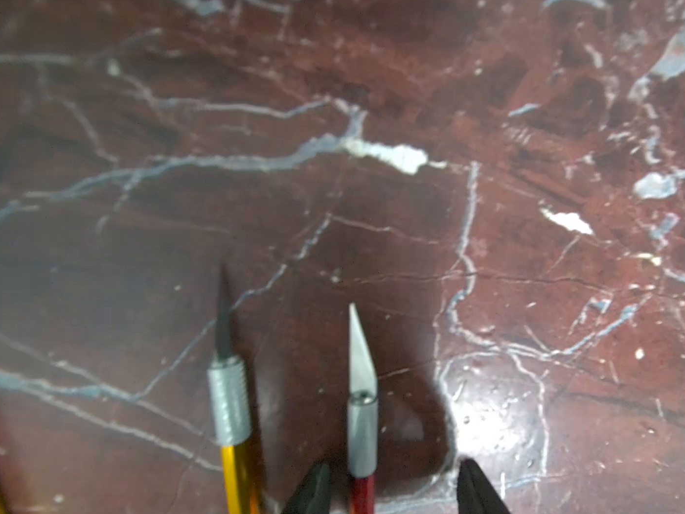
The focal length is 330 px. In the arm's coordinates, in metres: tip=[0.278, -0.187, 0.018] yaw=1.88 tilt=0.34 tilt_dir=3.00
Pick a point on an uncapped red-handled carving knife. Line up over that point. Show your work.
Uncapped red-handled carving knife: pixel (360, 436)
Going straight down, the gripper lands at: (389, 464)
Error right in the image ≈ -0.008 m
Error up in the image ≈ 0.013 m
Image right, in the arm's axes = (cos(yaw), sin(yaw)) = (cos(1.88), sin(1.88)) = (-0.304, 0.953)
Image up, in the arm's axes = (-sin(yaw), cos(yaw)) = (-0.953, -0.304)
Move = error right × image right + error up × image up = -0.008 × (-0.304, 0.953) + 0.013 × (-0.953, -0.304) = (-0.010, -0.012) m
Goal = tip + move = (0.278, -0.187) + (-0.010, -0.012) = (0.268, -0.199) m
Distance to move = √((-0.010)² + (-0.012)²) = 0.016 m
Lined up before the move (within 0.02 m)? 0.016 < 0.02, so yes
